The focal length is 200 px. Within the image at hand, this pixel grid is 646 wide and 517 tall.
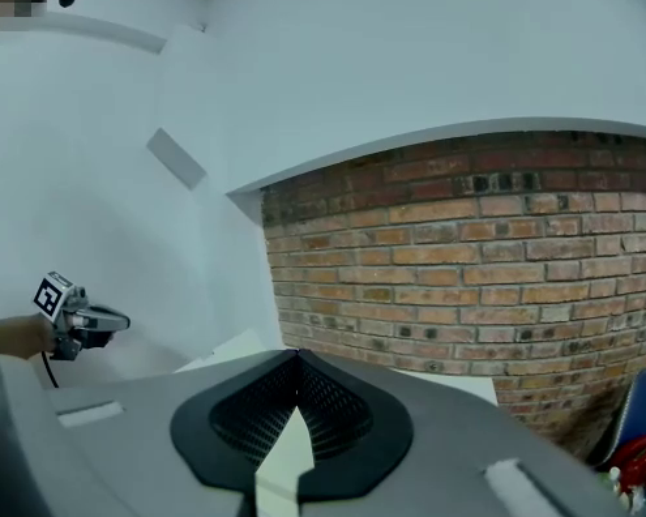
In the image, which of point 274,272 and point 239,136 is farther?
point 274,272

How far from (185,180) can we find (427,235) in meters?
0.83

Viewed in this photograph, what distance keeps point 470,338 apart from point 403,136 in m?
0.56

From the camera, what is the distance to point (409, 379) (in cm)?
7.3

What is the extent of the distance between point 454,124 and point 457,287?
39.8cm

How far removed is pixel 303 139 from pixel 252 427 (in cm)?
53.5

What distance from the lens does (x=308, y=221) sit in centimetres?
66.2

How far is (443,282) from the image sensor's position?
0.51m

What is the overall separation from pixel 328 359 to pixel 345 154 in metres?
0.47

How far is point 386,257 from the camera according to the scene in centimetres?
56.7

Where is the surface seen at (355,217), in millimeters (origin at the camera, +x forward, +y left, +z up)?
(585, -100, 124)

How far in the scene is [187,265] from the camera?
2.049ft

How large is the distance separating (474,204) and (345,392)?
0.56 metres

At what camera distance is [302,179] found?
64.2cm

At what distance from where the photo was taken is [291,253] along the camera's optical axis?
2.357 ft

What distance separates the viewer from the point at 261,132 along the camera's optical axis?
0.49 metres

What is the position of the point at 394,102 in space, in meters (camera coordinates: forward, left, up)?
(0.339, -0.158, 0.324)

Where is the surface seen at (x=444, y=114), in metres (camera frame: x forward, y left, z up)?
(0.305, -0.245, 0.278)

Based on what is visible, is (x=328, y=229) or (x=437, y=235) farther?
(x=328, y=229)

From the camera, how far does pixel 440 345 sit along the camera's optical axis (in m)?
0.53
